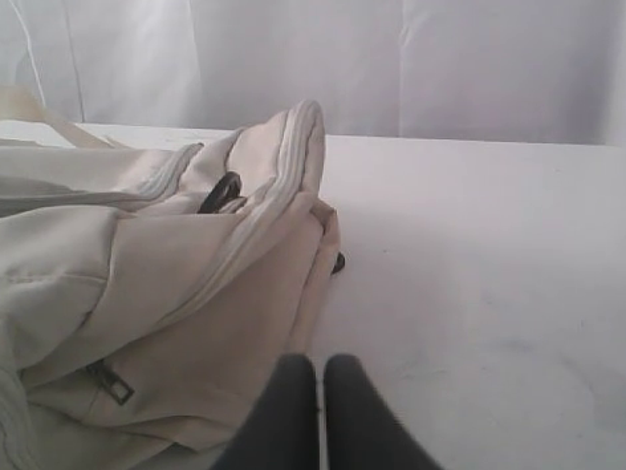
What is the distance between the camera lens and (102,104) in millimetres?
839

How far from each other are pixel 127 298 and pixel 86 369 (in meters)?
0.057

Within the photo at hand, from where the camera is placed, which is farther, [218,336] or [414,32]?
[414,32]

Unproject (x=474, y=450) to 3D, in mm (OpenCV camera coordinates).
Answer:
(83, 111, 339)

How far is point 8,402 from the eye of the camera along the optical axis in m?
0.239

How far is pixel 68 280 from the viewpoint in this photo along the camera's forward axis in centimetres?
25.1

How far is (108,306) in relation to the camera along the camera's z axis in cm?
26.0

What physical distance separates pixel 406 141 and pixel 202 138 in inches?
8.94

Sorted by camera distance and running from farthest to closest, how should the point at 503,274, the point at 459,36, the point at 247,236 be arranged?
the point at 459,36 → the point at 503,274 → the point at 247,236

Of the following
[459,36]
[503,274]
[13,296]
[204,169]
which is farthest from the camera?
[459,36]

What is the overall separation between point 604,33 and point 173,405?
0.629 m

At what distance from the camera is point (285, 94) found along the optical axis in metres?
0.787

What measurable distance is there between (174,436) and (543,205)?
1.282 ft

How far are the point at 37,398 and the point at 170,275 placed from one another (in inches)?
3.12

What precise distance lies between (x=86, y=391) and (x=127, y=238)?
0.082 meters

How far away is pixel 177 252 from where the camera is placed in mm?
281

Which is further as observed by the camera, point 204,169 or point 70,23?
point 70,23

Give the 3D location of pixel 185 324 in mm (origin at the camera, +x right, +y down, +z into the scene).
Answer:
(-62, 43, 316)

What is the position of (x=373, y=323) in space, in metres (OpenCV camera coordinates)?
(0.040, 0.058, 0.433)

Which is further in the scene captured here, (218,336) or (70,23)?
(70,23)

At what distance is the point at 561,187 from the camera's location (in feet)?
2.004

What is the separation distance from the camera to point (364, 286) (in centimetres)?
47.2

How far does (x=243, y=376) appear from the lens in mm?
350
